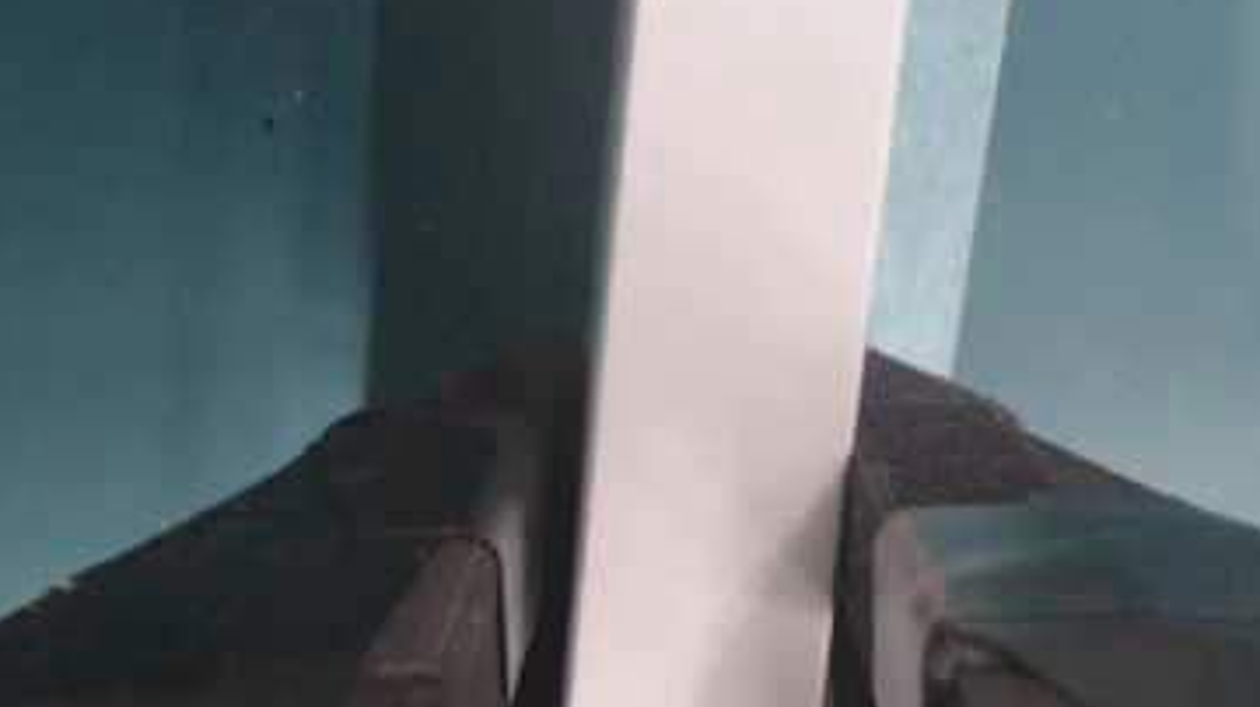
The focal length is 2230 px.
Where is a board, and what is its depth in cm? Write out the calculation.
Position in the image: (792, 1)
Opposite edges: (610, 244), (874, 273)
Span in pixels = sqrt((874 - 610)^2 + (273 - 244)^2) = 266 px
True span: about 1.4 cm
Depth = focal length * true span / span in pixels = 2230 * 1.4 / 266 = 11.7 cm
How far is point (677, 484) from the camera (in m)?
0.124
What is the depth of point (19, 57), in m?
0.150
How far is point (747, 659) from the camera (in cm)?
12.7
